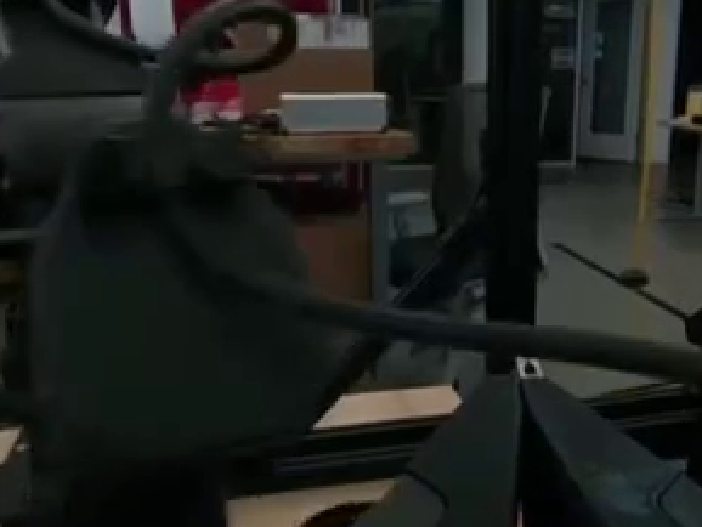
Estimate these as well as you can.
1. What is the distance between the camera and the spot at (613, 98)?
It's about 4.946 metres away.
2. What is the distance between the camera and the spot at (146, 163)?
It's about 0.185 metres away.
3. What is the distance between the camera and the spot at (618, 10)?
It's about 4.871 metres away.
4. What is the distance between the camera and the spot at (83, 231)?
It's about 0.179 metres away.
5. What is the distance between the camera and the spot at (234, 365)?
It's about 0.179 metres away.
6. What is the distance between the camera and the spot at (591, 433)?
It's about 0.082 metres away.
